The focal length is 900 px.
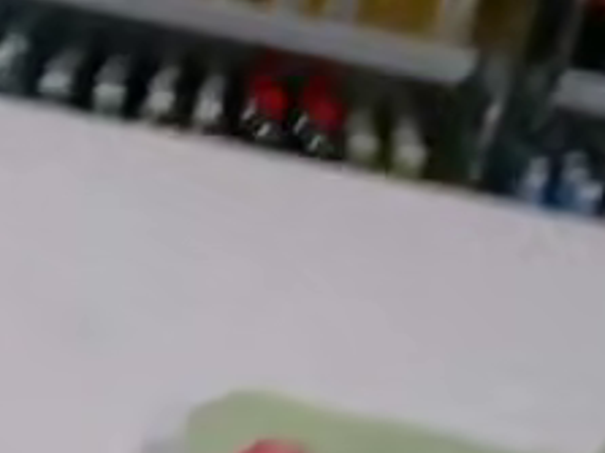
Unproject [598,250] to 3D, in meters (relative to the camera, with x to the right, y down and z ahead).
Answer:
(0.170, 0.015, 0.528)

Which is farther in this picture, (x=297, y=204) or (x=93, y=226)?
(x=297, y=204)

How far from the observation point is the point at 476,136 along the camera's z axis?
121.4 cm

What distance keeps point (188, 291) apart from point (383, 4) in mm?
917

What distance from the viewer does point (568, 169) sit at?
1.398m

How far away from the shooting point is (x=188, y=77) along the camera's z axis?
1.376 metres

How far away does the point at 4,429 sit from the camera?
11.18 inches

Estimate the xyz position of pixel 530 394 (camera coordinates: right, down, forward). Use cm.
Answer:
(9.6, 7.1, 37.6)

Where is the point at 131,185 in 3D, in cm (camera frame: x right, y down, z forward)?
(-8.9, -2.0, 46.7)

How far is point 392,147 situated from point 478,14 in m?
0.215

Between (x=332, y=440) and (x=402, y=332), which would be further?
(x=402, y=332)

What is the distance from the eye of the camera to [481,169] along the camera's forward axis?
1213 millimetres

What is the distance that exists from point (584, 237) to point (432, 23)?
0.752 meters

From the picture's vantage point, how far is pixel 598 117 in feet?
4.897

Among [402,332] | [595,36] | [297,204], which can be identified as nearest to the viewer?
[402,332]

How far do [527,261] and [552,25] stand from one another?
2.361 feet

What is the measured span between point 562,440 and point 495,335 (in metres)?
0.074

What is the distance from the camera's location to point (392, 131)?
1379 mm

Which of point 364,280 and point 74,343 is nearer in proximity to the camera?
point 74,343

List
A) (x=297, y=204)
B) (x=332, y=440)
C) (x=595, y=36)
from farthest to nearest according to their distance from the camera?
(x=595, y=36) > (x=297, y=204) > (x=332, y=440)

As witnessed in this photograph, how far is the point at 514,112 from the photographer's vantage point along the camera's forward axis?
117.2 centimetres

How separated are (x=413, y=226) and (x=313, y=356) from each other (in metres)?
0.156

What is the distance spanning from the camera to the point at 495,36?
1194mm
